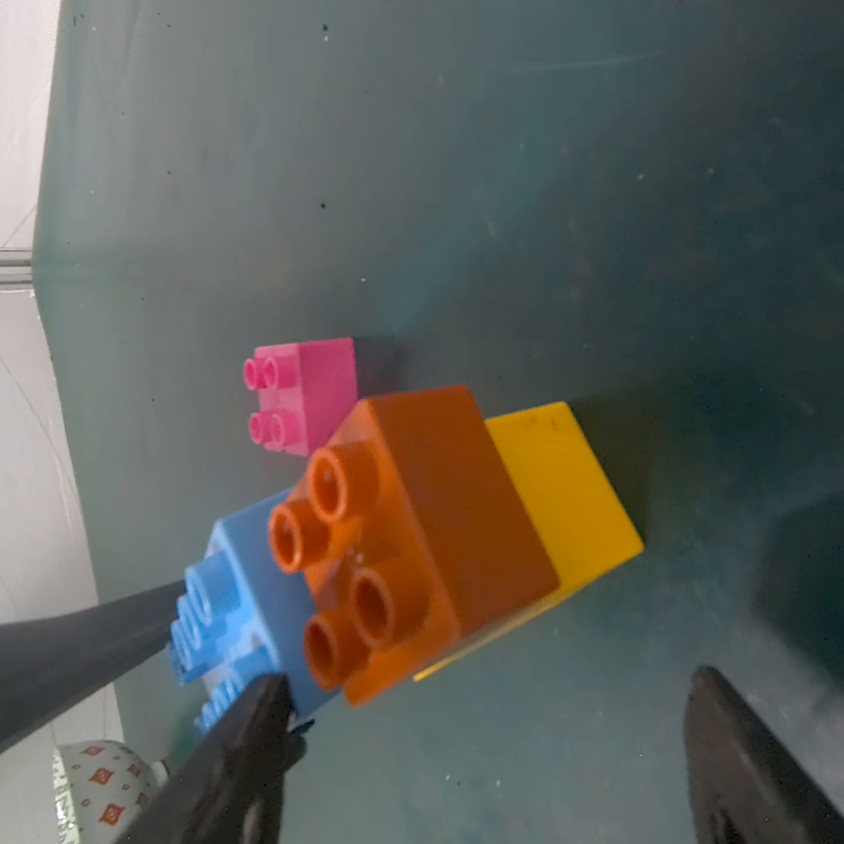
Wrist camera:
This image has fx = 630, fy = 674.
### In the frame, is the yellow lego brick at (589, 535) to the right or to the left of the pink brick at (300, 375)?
right

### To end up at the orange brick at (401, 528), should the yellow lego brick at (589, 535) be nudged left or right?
left

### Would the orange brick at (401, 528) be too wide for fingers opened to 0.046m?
No.

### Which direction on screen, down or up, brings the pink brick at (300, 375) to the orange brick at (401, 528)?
down

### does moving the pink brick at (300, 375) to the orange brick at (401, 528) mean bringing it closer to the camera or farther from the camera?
closer

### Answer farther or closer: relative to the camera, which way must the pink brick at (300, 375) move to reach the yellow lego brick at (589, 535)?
closer

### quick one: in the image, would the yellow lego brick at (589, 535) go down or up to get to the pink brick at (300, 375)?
up

